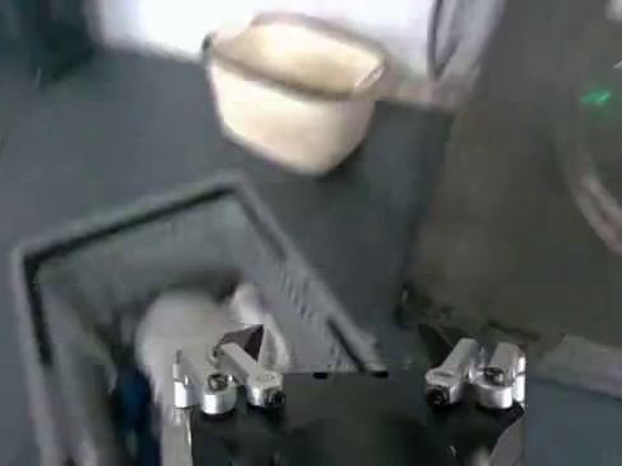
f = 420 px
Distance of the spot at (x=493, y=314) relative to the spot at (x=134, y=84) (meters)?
1.171m

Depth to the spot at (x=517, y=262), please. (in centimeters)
51.1cm

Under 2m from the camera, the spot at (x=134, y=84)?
Yes

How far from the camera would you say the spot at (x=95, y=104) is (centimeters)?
116.7cm

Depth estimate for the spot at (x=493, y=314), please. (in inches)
23.2in

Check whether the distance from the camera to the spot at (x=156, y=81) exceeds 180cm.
No

